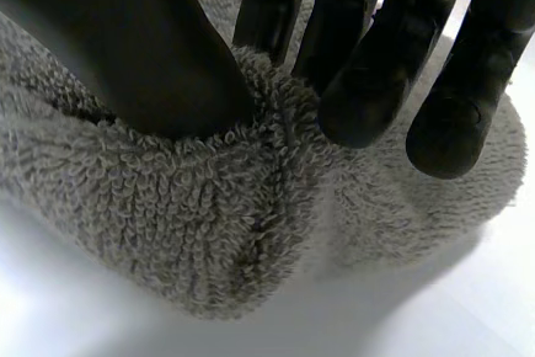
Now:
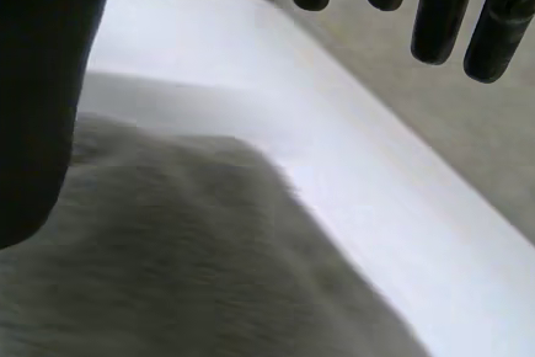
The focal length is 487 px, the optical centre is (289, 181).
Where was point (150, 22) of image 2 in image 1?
out of view
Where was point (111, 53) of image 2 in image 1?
out of view
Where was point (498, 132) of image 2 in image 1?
out of view
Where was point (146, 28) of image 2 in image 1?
out of view
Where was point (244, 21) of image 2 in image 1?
out of view
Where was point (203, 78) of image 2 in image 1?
out of view
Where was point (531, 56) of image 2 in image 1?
out of view
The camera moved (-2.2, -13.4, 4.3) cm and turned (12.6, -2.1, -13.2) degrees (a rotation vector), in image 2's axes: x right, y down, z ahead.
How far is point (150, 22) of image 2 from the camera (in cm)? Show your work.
In image 1: out of view, so can't triangulate
Depth by eye ≈ 53.0 cm
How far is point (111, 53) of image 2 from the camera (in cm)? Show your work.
In image 1: out of view, so can't triangulate
Depth by eye ≈ 42.9 cm
